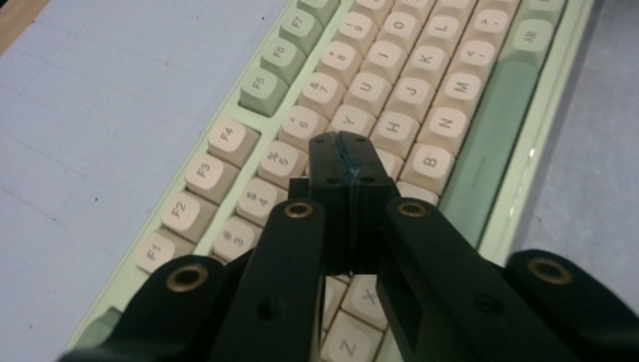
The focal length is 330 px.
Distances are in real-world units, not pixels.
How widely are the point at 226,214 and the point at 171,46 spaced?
0.157m

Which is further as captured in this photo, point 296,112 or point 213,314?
point 296,112

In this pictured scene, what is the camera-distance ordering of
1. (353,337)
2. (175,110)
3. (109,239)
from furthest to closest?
1. (175,110)
2. (109,239)
3. (353,337)

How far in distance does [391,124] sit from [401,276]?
0.078 meters

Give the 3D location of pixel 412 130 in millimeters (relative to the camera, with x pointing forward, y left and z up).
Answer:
(137, -39, 21)

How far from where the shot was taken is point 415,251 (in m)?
0.065

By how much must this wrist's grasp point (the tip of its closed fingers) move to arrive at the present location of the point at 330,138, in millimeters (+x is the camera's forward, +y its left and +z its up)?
(8, 1, 11)

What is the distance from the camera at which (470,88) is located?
138 mm

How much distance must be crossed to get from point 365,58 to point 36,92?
0.245 m

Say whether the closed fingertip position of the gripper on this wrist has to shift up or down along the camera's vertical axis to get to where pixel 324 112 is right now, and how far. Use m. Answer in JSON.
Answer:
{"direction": "up", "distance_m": 0.026}

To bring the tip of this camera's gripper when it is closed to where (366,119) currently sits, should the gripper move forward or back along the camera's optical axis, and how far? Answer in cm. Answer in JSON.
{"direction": "forward", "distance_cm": 3.4}

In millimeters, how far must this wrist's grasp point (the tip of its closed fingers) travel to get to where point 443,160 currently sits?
49

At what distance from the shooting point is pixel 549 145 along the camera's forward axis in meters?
0.152

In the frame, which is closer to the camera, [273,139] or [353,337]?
[353,337]

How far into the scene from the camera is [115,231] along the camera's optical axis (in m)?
0.183

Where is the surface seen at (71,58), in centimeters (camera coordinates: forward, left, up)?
(24.5, 18.8, 9.3)

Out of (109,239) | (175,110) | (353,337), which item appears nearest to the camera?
(353,337)

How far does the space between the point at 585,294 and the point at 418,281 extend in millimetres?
28

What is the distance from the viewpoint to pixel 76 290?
0.174 m

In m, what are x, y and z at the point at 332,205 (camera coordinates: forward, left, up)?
(0.087, -0.003, -0.006)

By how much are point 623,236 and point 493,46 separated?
0.315 feet

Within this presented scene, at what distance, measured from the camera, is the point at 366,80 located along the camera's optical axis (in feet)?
0.484

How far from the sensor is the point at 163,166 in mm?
192

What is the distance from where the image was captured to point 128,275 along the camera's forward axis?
138 mm

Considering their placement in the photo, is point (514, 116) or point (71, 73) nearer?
point (514, 116)

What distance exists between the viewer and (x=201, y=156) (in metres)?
0.140

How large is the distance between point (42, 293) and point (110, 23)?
0.198m
